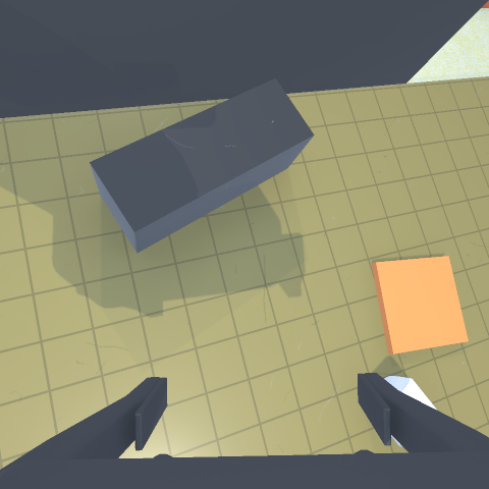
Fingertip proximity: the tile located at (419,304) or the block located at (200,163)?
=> The block.
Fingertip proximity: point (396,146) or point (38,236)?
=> Point (38,236).
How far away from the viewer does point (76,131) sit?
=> 218 millimetres.
